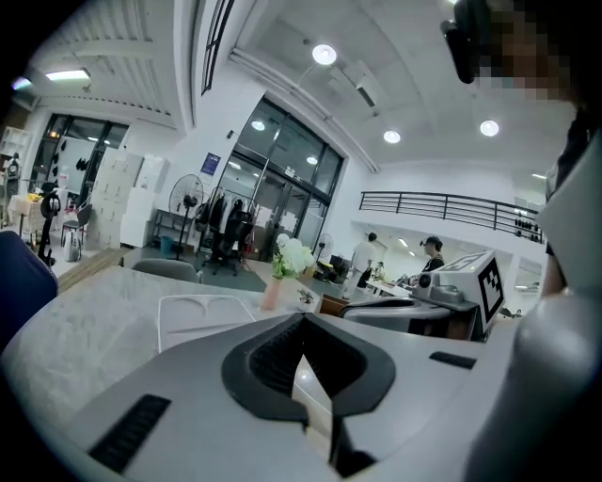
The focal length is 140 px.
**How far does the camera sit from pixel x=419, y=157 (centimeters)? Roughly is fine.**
Around 372 centimeters.

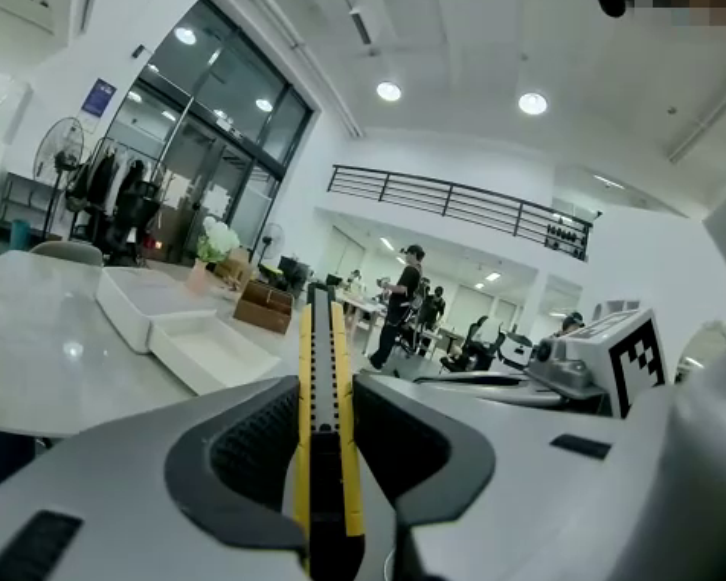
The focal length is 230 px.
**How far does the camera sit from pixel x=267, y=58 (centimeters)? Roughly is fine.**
Around 299 centimeters.

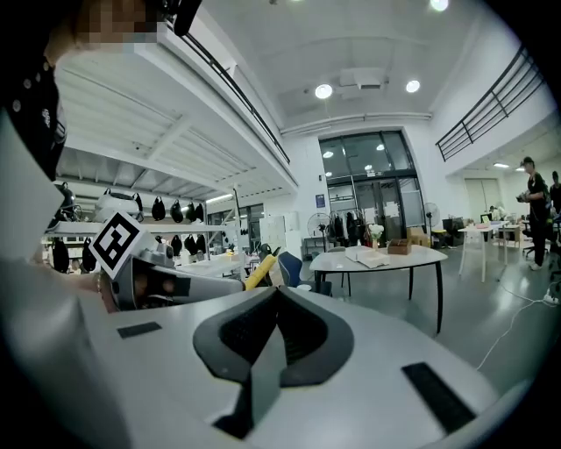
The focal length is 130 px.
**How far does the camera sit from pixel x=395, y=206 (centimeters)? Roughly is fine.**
Around 378 centimeters.

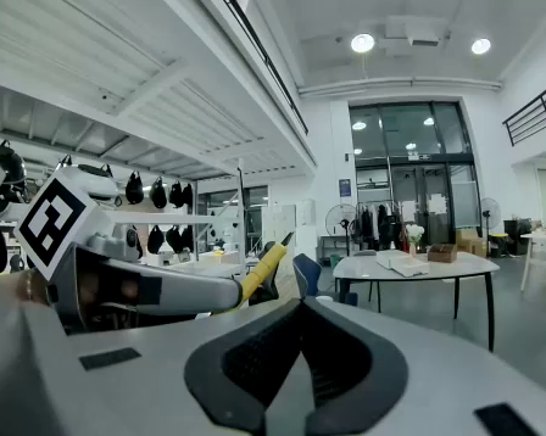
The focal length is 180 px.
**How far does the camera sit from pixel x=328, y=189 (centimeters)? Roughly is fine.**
Around 457 centimeters.

